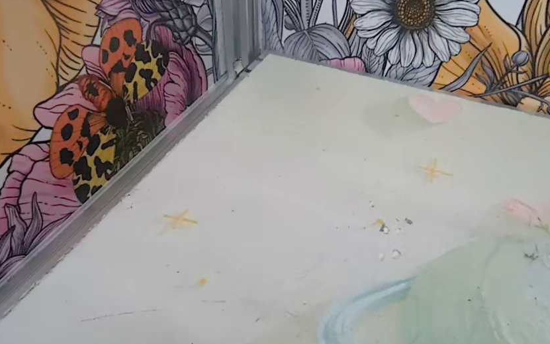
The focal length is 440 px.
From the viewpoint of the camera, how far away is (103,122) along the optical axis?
38.6 centimetres

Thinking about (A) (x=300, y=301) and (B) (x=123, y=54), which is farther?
(B) (x=123, y=54)

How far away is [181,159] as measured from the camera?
1.176ft

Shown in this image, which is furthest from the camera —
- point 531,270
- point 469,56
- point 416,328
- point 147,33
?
point 469,56

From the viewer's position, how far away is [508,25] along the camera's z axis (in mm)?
420

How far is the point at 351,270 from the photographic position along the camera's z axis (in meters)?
0.276

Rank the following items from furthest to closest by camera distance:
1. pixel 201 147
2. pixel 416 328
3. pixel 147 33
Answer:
pixel 147 33, pixel 201 147, pixel 416 328

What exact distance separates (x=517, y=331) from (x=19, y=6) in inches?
13.79

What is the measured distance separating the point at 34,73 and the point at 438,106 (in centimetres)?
33.5

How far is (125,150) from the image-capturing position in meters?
0.422

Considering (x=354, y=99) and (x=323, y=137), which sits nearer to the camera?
(x=323, y=137)

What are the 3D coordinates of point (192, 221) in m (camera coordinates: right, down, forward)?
(-0.055, 0.031, 0.309)

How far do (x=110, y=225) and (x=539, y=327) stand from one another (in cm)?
27.3

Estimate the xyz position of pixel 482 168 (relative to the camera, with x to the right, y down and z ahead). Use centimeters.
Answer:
(17.0, -0.3, 35.1)

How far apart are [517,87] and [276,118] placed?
0.257m

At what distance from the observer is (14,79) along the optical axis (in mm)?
304

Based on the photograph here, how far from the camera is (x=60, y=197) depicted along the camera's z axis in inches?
14.34

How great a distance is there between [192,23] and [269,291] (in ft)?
0.996

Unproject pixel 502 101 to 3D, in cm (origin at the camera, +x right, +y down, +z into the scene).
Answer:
(24.4, -7.1, 45.9)

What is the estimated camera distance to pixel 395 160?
359 millimetres

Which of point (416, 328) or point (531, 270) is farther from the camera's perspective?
point (531, 270)

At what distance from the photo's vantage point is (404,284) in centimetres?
26.7

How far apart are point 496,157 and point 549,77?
13.5cm
